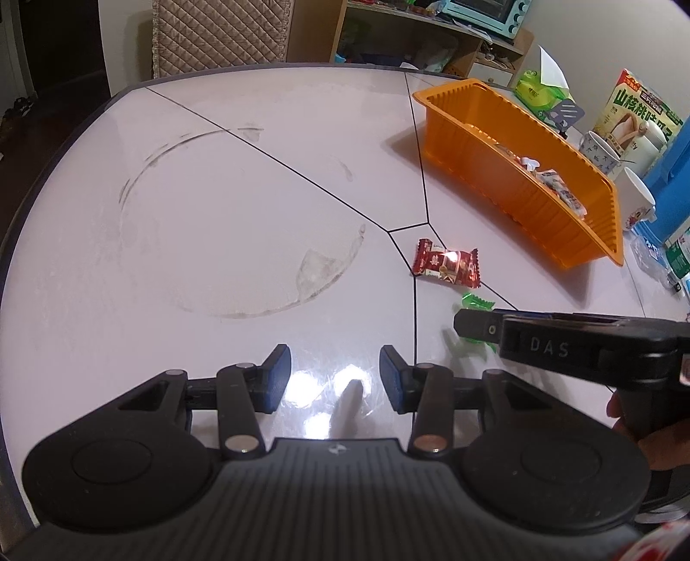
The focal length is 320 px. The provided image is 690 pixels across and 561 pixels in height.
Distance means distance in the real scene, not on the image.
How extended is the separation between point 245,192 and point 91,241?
140 mm

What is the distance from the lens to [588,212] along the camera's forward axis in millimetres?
343

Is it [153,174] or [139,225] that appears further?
[153,174]

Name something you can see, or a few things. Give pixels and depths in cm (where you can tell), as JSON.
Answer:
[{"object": "green candy", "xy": [476, 302]}, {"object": "snack box", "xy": [634, 108]}, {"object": "tray", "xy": [517, 172], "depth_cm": 26.1}, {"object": "blue container", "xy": [672, 185]}, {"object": "ring-shaped stain", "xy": [242, 215]}, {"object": "green tissue pack", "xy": [538, 88], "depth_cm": 53.5}]

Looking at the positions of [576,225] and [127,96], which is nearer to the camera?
[576,225]

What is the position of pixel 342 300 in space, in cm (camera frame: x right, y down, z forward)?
(0.4, 1.9, 22.2)

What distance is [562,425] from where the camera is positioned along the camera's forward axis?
0.055 meters

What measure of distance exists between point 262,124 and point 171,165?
112mm

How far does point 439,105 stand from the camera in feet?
1.049

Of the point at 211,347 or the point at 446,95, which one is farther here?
the point at 446,95

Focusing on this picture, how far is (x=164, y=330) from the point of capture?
18.4 cm

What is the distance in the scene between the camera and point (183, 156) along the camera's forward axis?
0.272m

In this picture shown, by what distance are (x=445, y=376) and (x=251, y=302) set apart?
0.482ft

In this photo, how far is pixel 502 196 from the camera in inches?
11.71

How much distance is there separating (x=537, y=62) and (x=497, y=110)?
42.45 inches

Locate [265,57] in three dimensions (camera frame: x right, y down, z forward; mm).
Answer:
(-235, -702, 860)

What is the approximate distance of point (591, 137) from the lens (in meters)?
0.430

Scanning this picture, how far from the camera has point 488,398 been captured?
7.6cm
